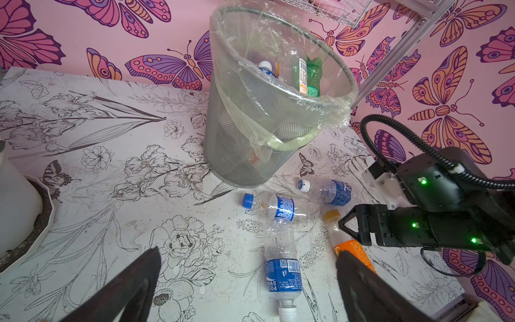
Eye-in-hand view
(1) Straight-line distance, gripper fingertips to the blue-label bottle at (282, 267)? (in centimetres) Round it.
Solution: My estimate: 28 cm.
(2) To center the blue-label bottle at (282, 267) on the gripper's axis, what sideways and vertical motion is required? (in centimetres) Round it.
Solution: Go 6 cm right and 23 cm down.
